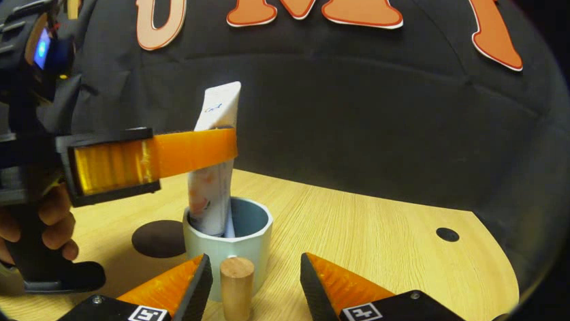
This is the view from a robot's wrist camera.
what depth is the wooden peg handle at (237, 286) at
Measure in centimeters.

11.3

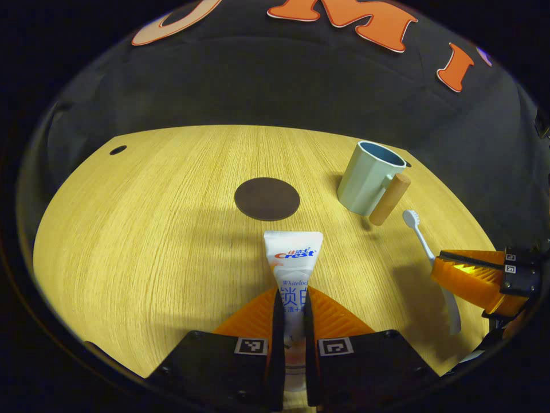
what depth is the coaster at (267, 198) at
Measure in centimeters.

27.3

